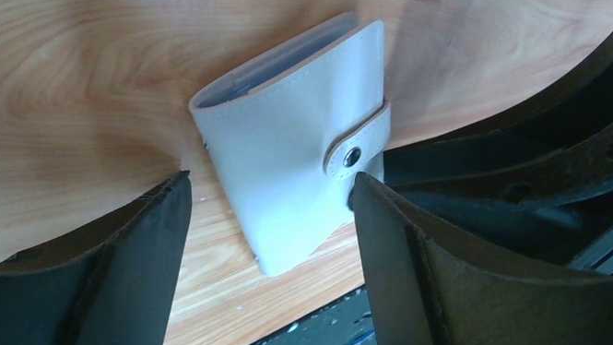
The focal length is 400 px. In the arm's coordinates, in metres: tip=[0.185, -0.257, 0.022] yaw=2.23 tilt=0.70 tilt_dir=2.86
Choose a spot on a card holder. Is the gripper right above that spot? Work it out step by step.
Card holder: pixel (291, 116)
Spot straight below the gripper: (265, 174)
Offset right in the image ≈ 0.010 m
Offset up in the image ≈ 0.023 m
Image right, in the arm's axes = (cos(yaw), sin(yaw)) = (cos(2.23), sin(2.23)) = (-0.612, 0.790)
Image up, in the arm's axes = (-sin(yaw), cos(yaw)) = (-0.790, -0.612)
Move = offset right · image right + offset up · image up = 0.010 · (-0.612, 0.790) + 0.023 · (-0.790, -0.612) = (-0.024, -0.006) m
Goal = tip + move = (0.185, -0.257) + (-0.024, -0.006) = (0.161, -0.263) m
Length of the move = √((-0.024)² + (-0.006)²) = 0.025 m
Lined up (within 0.02 m)? 0.025 ≥ 0.02, so no
